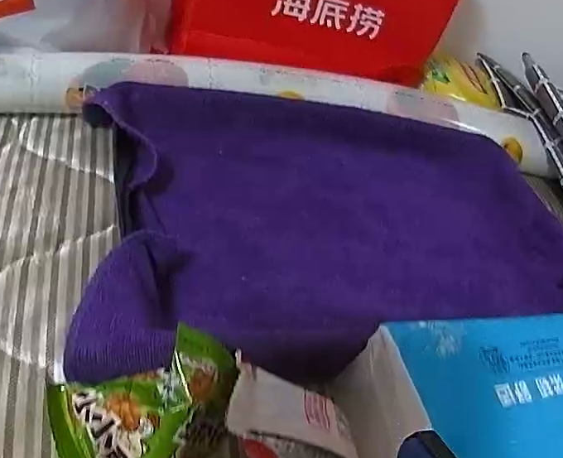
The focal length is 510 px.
distance from the red-and-white packet located at (300,428) to the blue box located at (516,395) is roughly ten centimetres
distance from the green packet located at (135,436) to the purple cloth located at (325,221) is roughly twenty centimetres
distance from pixel (339,275) to pixel (205,85) is roughly sixteen centimetres
distance from pixel (64,17) to pixel (485,301) is roughly thirty-five centimetres
distance from pixel (341,152) to pixel (549,162) is roughly twenty-seven centimetres
The distance from the camera to pixel (426,154) is forty-two centimetres.
